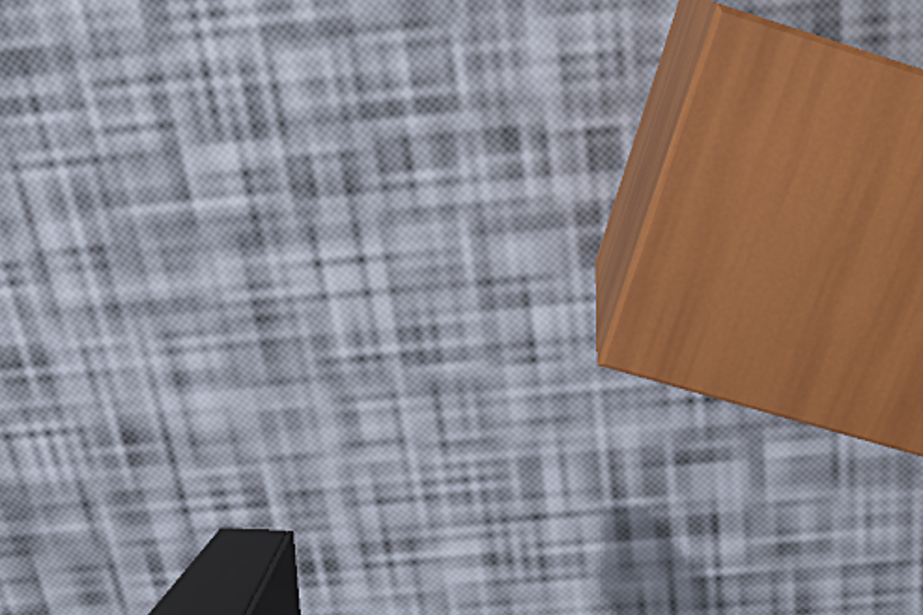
[INFO] hand-frame displacement to the block located at (819, 227): Right: 1.0 inches / up: 1.4 inches / forward: 1.7 inches
[INFO] the surface at (742, 210) from fingertips, gripper axes: Right: 0.5 inches / up: 1.5 inches / forward: 1.7 inches
[INFO] the surface at (370, 189) depth along approach from fingertips: 3.9 inches
[INFO] the surface at (370, 189) left-right relation to gripper: Left
[INFO] wrist cam up-down from the gripper's centerline to the surface at (370, 189): Up: 1.0 inches
